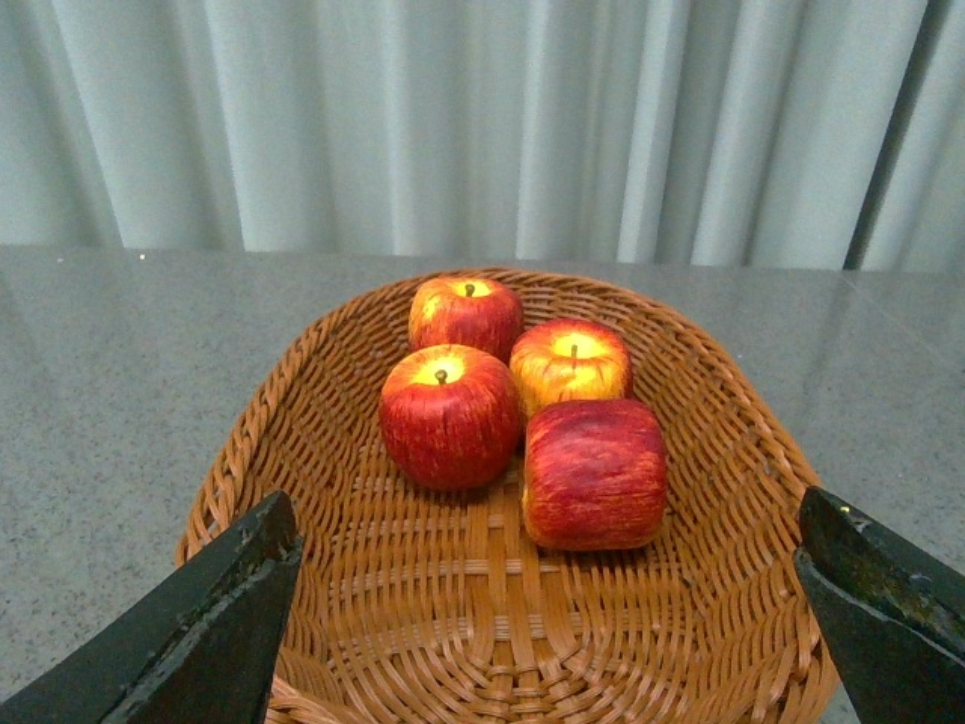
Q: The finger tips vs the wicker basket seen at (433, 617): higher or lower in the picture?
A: higher
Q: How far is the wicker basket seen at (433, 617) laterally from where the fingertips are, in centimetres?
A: 2.9 cm left
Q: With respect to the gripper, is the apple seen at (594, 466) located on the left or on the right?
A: right
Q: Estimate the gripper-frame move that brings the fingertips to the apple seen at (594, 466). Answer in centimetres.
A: 3.7 cm right, then 8.7 cm down, then 11.5 cm forward
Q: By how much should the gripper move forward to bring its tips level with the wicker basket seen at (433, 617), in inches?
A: 3.4 in
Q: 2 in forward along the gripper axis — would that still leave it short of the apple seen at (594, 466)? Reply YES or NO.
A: YES
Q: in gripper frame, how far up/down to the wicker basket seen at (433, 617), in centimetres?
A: 14.2 cm down
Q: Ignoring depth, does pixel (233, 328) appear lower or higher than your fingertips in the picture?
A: higher
